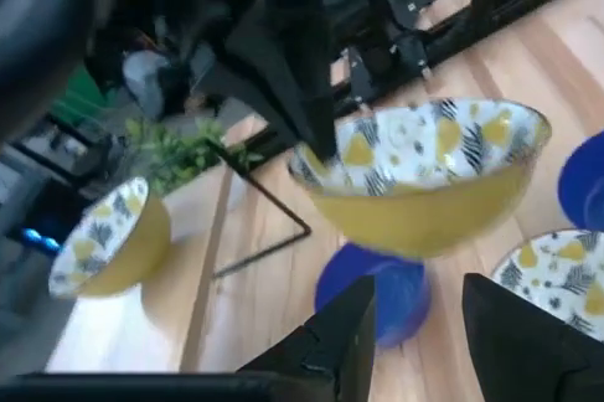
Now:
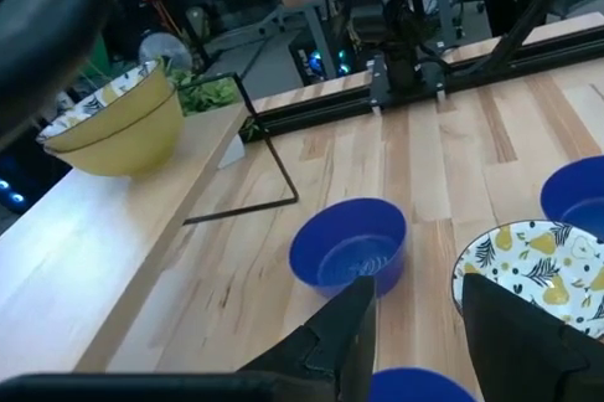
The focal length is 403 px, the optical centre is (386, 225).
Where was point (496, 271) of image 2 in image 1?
[527, 289]
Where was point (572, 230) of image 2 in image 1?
[600, 236]
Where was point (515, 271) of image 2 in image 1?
[547, 284]
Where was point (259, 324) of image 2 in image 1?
hidden
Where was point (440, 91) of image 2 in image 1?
[424, 68]
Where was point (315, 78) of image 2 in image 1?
hidden
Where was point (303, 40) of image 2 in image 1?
hidden
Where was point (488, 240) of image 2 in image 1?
[510, 263]
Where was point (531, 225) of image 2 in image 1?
[554, 237]
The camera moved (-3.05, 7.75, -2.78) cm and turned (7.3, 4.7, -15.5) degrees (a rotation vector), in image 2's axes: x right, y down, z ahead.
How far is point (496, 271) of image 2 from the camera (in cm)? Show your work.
Match in image 1: (527, 289)
Lens distortion: small
With the camera's turn undone = (527, 289) rotated by (-7.3, -4.7, 15.5) degrees = (466, 372)
Disparity in y = 372 - 271 = 101 px
Pixels from centre = 372 - 225 = 147 px
Depth = (focal length * move down - pixels from centre * move ahead) / disparity = (403 * 7.75 - 147 * (-2.78)) / 101 = (3123.25 - (-408.66)) / 101 = 3531.91 / 101 = 35.0 cm
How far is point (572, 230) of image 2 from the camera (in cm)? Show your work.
Match in image 1: (600, 236)
Lens distortion: small
With the camera's turn undone = (600, 236) rotated by (-7.3, -4.7, 15.5) degrees = (546, 338)
Disparity in y = 338 - 230 = 108 px
Pixels from centre = 338 - 225 = 113 px
Depth = (focal length * move down - pixels from centre * move ahead) / disparity = (403 * 7.75 - 113 * (-2.78)) / 108 = (3123.25 - (-314.14)) / 108 = 3437.39 / 108 = 31.8 cm
